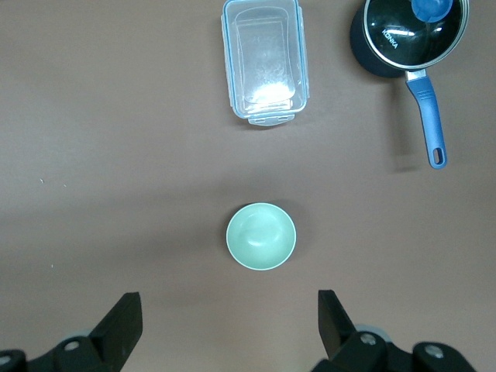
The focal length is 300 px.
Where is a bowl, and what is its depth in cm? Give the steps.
Pixel: (260, 234)
Edges: (226, 236), (295, 236)
Size in the image = 295 − 226 = 69 px
Real size ≈ 13.8 cm
Depth = focal length × real size ÷ size in the image = 300 × 13.8 ÷ 69 = 60.0 cm
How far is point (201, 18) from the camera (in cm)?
56.7
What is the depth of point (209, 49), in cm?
57.5
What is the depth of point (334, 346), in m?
0.12
